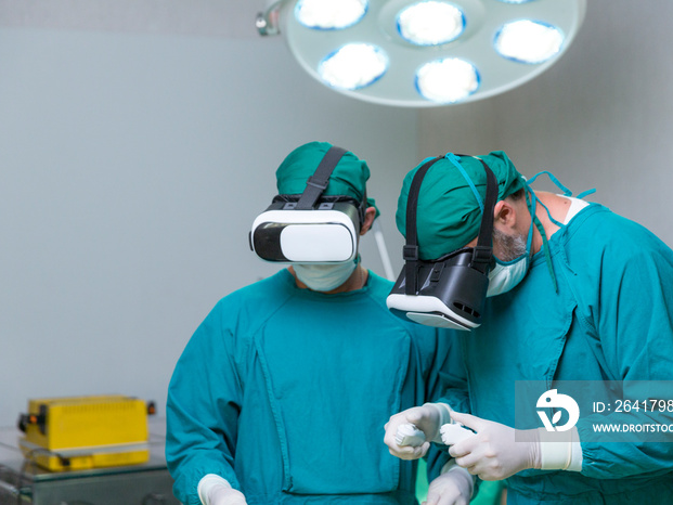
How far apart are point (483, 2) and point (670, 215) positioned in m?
1.18

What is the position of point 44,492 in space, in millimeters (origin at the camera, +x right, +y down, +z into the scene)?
(-886, 729, 2440)

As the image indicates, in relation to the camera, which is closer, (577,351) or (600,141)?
(577,351)

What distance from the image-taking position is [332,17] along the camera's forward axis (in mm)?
1769

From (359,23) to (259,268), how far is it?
74.3 inches

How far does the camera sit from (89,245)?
327cm

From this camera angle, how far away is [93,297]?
129 inches

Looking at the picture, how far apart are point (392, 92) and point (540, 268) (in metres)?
0.76

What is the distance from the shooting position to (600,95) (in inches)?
113

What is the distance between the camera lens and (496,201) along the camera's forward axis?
1340mm

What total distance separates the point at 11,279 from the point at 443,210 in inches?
92.9

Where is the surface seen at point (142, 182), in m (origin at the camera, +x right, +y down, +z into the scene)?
(-0.81, -0.29, 3.36)

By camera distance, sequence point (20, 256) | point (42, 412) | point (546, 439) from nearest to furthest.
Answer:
point (546, 439)
point (42, 412)
point (20, 256)

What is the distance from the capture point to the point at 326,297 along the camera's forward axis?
1643 mm

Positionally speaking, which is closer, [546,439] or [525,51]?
[546,439]

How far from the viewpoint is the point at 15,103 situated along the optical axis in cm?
319

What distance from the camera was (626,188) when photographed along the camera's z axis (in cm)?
273

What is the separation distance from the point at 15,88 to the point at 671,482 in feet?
9.23

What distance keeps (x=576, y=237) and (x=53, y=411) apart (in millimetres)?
1869

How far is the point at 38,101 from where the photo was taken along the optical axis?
10.6 ft

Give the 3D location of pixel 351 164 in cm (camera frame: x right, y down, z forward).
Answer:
(3, -17, 156)

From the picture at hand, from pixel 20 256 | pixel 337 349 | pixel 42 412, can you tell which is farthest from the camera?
pixel 20 256
